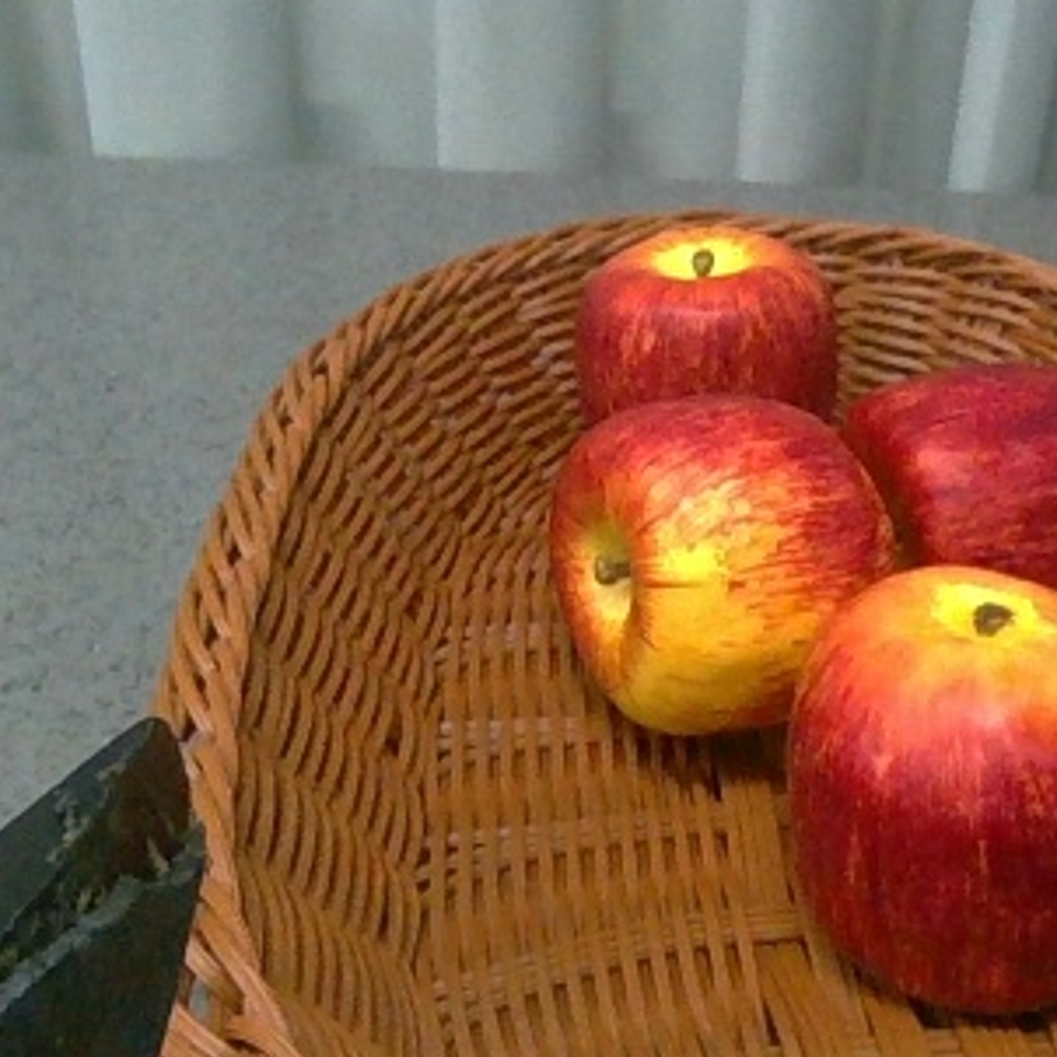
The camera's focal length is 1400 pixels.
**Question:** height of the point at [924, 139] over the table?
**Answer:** It's 1.5 cm up.

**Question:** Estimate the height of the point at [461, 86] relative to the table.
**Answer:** It's 4.0 cm up.

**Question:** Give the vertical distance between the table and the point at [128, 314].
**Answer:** Its height is 0.0 cm.

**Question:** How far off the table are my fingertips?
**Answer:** I'd estimate 15.2 cm.

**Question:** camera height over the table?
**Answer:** It's 22.1 cm up.

